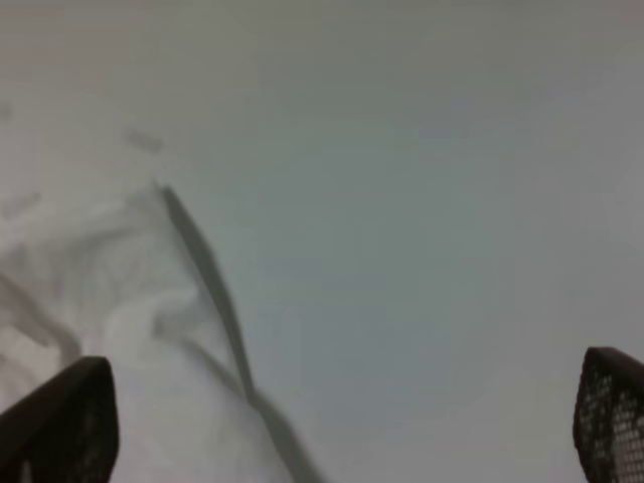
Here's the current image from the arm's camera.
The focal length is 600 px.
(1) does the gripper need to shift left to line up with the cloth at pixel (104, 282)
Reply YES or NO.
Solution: YES.
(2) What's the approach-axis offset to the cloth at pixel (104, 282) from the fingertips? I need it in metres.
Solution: 0.278 m.
